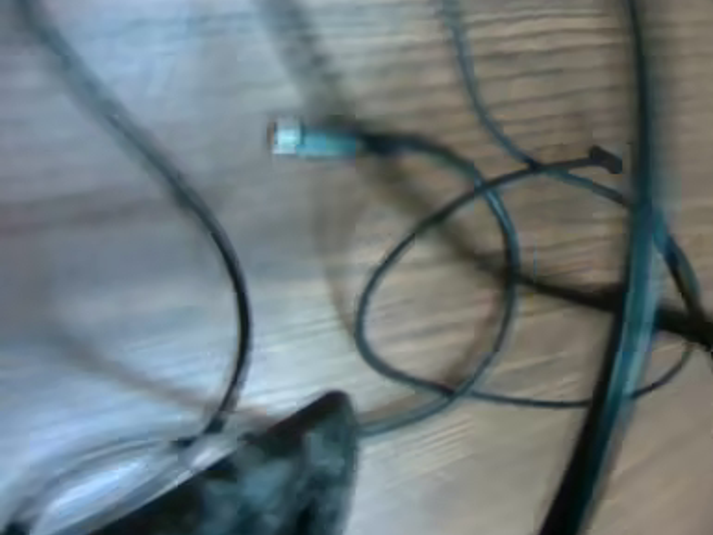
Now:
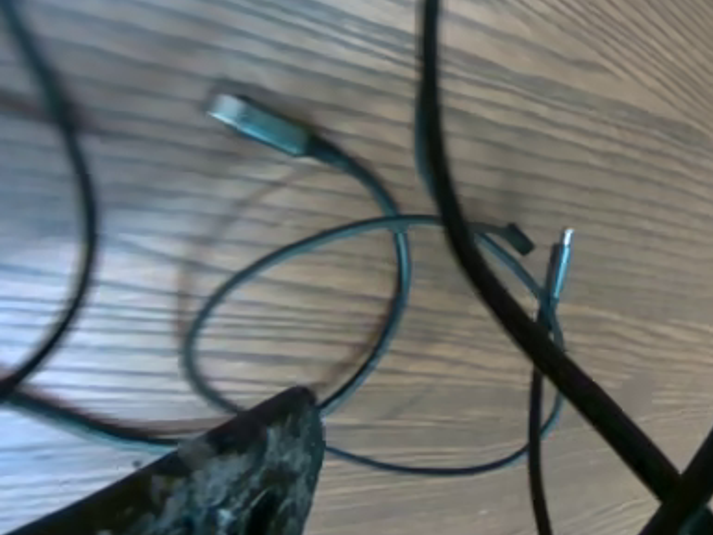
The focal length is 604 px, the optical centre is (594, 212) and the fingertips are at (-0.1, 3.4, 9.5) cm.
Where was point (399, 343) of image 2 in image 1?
[528, 286]
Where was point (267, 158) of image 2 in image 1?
[350, 162]
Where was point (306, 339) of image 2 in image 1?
[451, 306]
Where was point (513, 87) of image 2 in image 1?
[545, 11]
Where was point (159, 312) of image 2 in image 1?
[325, 322]
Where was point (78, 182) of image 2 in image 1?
[213, 238]
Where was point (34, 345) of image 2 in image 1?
[224, 376]
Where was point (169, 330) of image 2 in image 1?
[339, 334]
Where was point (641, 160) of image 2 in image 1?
[695, 36]
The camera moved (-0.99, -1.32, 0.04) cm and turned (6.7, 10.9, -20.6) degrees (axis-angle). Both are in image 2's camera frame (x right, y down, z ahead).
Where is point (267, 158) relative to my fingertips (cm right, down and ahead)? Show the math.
In image 1: (350, 162)
Lens distortion: small
Corrected for the turn = (350, 162) rotated by (-6.7, -10.9, 20.6) degrees = (235, 119)
Parallax in y = 119 - 158 = -39 px
Pixels from centre = 119 - 212 = -93 px
Depth = (focal length * move down - pixels from centre * move ahead) / parallax = (604 * (-1.32) - (-93) * 0.04) / (-39) = (-797.28 - (-3.72)) / (-39) = -793.56 / (-39) = 20.3 cm
Right of the camera = (x - centre x) * depth / focal length = (267 - 594) * 20.3 / 604 = -11.0 cm
Down from the camera = (y - centre y) * depth / focal length = (158 - 212) * 20.3 / 604 = -1.8 cm
From the fingertips = (right, down, depth) - fingertips = (-11.0, -1.8, 20.3) - (-0.1, 3.4, 9.5) = (-10.9, -5.2, 10.8) cm
If I closed now, would that point be between the fingertips? no
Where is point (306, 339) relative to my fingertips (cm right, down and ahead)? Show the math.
In image 1: (451, 306)
Lens distortion: small
Corrected for the turn = (451, 306) rotated by (-6.7, -10.9, 20.6) degrees = (280, 304)
Parallax in y = 304 - 339 = -35 px
Pixels from centre = 304 - 212 = 92 px
Depth = (focal length * move down - pixels from centre * move ahead) / parallax = (604 * (-1.32) - 92 * 0.04) / (-35) = (-797.28 - 3.68) / (-35) = -800.96 / (-35) = 22.9 cm
Right of the camera = (x - centre x) * depth / focal length = (306 - 594) * 22.9 / 604 = -10.9 cm
Down from the camera = (y - centre y) * depth / focal length = (339 - 212) * 22.9 / 604 = 4.8 cm
From the fingertips = (right, down, depth) - fingertips = (-10.9, 4.8, 22.9) - (-0.1, 3.4, 9.5) = (-10.8, 1.4, 13.4) cm
If I closed now, would that point be between the fingertips? no
